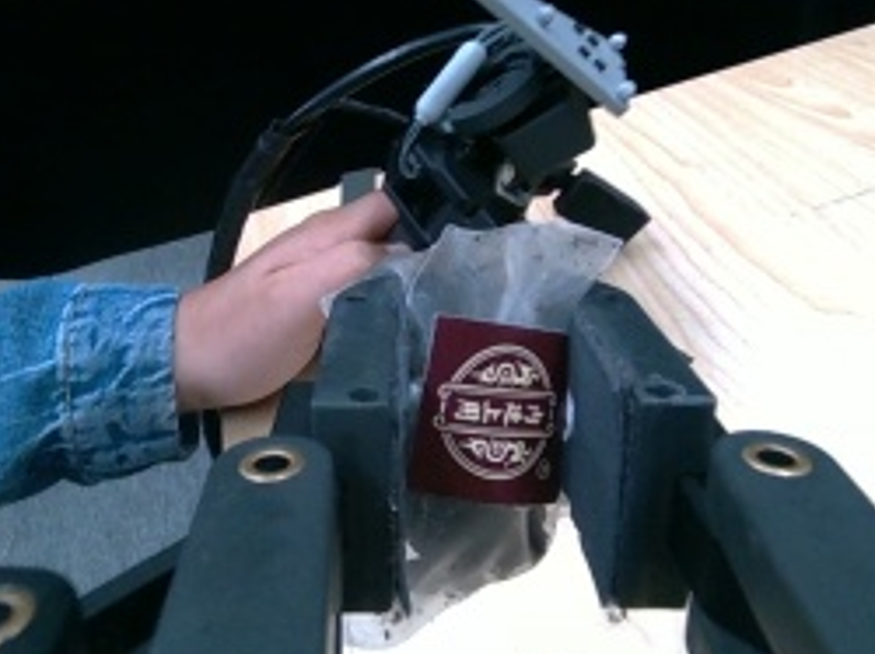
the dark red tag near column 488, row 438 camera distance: 9.1cm.
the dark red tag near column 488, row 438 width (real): 1.7cm.
